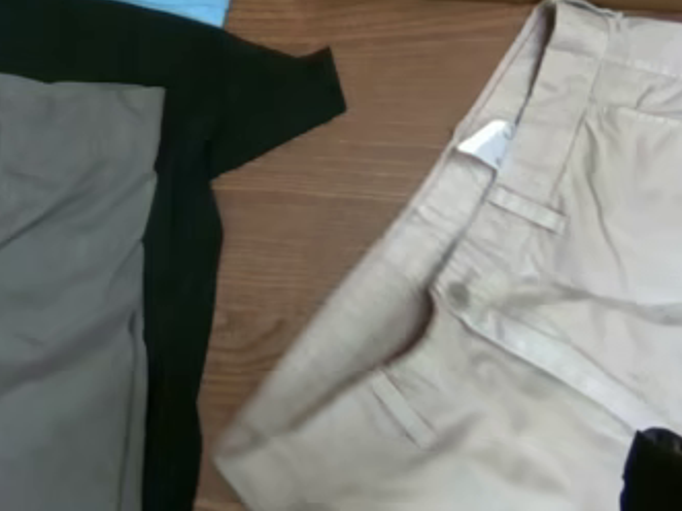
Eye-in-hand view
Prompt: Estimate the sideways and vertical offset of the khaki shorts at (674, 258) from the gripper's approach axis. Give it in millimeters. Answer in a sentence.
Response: To center the khaki shorts at (674, 258) on the tool axis, the gripper moves 249 mm to the right and 154 mm down.

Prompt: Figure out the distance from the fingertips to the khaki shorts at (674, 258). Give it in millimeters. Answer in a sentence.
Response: The Euclidean distance from the gripper fingertips to the khaki shorts is 438 mm.

